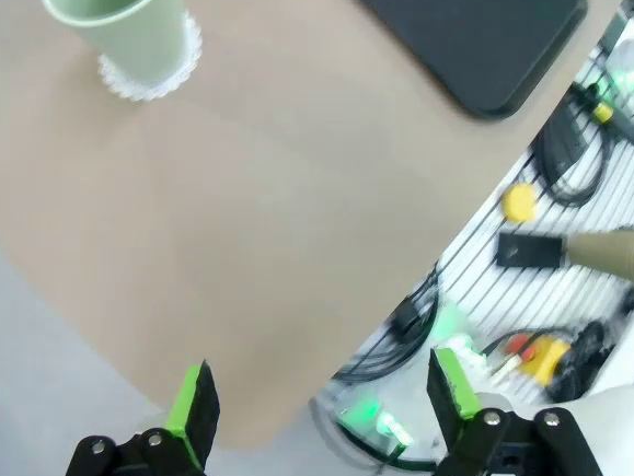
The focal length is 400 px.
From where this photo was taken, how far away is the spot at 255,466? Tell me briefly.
The spot at 255,466 has a depth from the camera of 42.4in.
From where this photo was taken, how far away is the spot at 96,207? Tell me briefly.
The spot at 96,207 has a depth from the camera of 12.7in.
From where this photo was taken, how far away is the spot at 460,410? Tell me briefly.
The spot at 460,410 has a depth from the camera of 3.9in.
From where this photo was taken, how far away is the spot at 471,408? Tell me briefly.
The spot at 471,408 has a depth from the camera of 3.9in.
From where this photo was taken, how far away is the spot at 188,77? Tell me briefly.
The spot at 188,77 has a depth from the camera of 13.0in.
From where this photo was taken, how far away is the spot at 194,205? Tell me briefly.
The spot at 194,205 has a depth from the camera of 13.5in.
